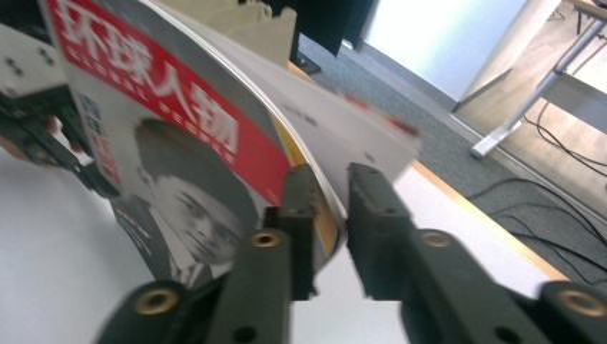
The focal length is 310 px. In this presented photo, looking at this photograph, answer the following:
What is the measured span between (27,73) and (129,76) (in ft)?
0.392

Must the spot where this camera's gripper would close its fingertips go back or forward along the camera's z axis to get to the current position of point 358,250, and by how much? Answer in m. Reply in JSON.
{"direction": "back", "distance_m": 0.026}

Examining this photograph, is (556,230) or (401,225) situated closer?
(401,225)

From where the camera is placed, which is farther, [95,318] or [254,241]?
[95,318]

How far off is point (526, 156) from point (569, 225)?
1.379 ft

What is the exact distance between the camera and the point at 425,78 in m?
1.788

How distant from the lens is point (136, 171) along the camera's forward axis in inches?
8.45

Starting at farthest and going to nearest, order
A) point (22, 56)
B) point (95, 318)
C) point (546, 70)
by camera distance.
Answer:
point (546, 70) > point (95, 318) > point (22, 56)

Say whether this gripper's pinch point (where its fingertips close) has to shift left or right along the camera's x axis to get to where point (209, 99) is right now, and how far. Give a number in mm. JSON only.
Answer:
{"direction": "left", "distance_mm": 48}

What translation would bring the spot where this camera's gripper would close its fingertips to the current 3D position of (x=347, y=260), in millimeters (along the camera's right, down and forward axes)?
(44, 98, 256)

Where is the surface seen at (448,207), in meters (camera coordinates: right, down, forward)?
(0.211, 0.051, 0.449)

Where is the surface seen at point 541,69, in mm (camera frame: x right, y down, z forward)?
(1856, -793, 2398)

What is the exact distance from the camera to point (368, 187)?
8.7 cm

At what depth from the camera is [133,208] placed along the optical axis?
25.9cm

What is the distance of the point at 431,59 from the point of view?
5.627 ft

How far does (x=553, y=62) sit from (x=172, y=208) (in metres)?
3.288

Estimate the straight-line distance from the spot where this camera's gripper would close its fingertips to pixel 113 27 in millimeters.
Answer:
128

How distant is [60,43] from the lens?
0.554 feet

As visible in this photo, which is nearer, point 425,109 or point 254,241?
point 254,241

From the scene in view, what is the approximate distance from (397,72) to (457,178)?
0.781 meters

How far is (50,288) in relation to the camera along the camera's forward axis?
0.294 metres

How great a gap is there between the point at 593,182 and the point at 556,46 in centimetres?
177.6

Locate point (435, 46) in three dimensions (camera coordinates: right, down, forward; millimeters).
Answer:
(715, -672, 1666)

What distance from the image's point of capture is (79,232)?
33.3 centimetres

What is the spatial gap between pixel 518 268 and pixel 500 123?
1.692 meters

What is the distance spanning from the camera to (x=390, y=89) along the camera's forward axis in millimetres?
1839

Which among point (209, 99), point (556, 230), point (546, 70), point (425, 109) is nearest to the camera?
point (209, 99)
